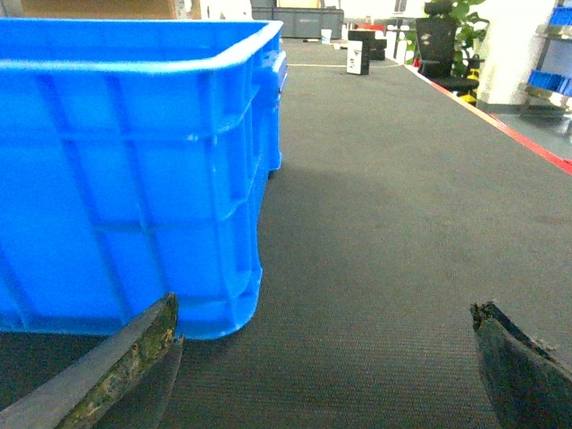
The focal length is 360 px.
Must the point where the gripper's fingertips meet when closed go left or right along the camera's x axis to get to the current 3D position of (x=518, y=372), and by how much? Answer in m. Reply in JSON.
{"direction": "right", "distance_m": 0.043}

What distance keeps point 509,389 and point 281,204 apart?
321 mm

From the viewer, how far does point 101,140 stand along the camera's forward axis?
15.0 cm

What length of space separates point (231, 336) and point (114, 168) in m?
0.133

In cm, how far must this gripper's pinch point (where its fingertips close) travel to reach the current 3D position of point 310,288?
17.8

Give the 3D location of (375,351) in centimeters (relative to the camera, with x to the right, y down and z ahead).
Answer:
(5.3, 8.5, 23.1)

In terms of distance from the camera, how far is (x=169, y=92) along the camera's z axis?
14.3cm

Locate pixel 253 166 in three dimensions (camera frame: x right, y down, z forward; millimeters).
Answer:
(-26, -35, 232)

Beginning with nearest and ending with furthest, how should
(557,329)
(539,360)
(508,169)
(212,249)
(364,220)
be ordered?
(539,360) < (212,249) < (557,329) < (364,220) < (508,169)

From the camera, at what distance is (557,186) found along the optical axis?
0.449 m

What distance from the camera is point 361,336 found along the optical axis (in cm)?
24.0

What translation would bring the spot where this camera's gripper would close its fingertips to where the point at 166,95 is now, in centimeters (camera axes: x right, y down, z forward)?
(-6.0, -7.3, 4.2)

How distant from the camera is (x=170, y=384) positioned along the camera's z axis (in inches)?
3.65

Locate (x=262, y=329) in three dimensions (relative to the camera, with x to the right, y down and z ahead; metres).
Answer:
(-0.021, 0.074, 0.243)

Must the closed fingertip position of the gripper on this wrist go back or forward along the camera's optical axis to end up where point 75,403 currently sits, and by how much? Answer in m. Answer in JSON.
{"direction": "back", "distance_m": 0.040}

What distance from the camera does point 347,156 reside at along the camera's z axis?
1.753 feet

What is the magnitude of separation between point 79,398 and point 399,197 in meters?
0.393

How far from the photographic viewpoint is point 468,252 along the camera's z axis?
1.056 ft

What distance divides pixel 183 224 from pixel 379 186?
1.020ft

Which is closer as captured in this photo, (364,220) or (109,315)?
(109,315)

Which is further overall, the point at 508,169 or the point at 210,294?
the point at 508,169

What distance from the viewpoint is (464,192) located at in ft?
1.407

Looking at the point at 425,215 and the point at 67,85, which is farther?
the point at 425,215

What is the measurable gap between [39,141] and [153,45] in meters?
0.335

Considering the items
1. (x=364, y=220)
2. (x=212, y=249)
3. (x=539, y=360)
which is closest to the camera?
(x=539, y=360)

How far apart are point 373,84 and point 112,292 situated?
100.6 cm

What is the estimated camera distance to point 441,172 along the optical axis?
0.483m
